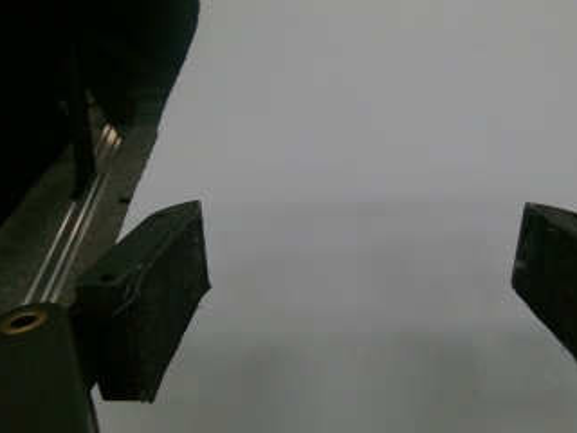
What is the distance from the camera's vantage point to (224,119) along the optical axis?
0.23 m

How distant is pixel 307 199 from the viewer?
0.18 metres

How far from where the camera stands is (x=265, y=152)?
203 millimetres

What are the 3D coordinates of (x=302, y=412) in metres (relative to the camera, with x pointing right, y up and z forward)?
(0.004, -0.063, 0.125)

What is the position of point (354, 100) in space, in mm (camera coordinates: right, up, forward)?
(37, 66, 219)

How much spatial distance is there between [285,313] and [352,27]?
213 mm

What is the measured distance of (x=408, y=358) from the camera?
12.9 centimetres

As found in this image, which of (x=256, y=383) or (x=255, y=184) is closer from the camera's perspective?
(x=256, y=383)

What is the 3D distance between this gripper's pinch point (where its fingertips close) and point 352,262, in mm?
45

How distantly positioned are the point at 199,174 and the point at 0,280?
3.039ft

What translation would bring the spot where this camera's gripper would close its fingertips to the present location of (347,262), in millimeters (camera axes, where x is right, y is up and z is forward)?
(4, -11, 43)

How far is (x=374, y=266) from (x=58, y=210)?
102.7 centimetres

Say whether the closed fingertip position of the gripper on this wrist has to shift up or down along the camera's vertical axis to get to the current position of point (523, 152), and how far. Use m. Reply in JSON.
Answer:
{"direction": "up", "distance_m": 0.038}

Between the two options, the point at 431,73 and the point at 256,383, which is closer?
the point at 256,383

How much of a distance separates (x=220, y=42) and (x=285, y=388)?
0.24 metres

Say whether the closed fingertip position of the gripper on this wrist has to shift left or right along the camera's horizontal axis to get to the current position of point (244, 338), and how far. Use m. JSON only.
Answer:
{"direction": "left", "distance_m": 0.035}

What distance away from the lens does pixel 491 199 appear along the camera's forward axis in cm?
16.1

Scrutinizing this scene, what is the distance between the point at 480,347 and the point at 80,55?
100.5 cm

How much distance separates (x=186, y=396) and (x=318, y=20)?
0.26 m

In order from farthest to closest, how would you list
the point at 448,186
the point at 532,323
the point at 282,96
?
the point at 282,96 → the point at 448,186 → the point at 532,323

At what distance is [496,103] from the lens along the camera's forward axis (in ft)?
0.65

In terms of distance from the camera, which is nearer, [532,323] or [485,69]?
[532,323]

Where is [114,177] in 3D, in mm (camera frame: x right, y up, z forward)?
(-445, 100, 1045)

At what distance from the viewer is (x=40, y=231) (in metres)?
0.96

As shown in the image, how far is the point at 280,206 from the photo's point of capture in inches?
7.06

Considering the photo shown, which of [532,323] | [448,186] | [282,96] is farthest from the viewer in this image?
[282,96]

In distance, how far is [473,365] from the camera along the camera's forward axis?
12.3 cm
